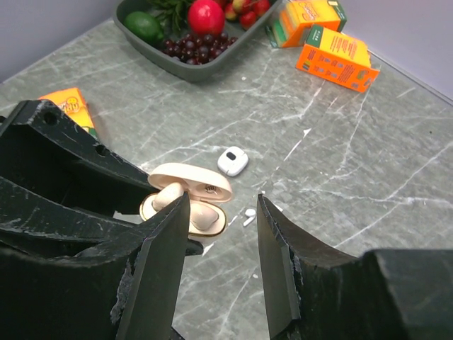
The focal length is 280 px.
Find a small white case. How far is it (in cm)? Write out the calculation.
Position in the image: (232, 161)
Opposite edges: (223, 153), (242, 170)
Span in pixels = sqrt((242 - 223)^2 + (170 - 153)^2) = 25 px
Real span: about 4.5 cm
Distance = focal length * real span / span in pixels = 280 * 4.5 / 25 = 50.4 cm
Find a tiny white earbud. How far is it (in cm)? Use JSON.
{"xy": [249, 214], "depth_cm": 47.3}
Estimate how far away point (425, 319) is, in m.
0.029
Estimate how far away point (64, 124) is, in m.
0.159
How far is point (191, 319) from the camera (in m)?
0.408
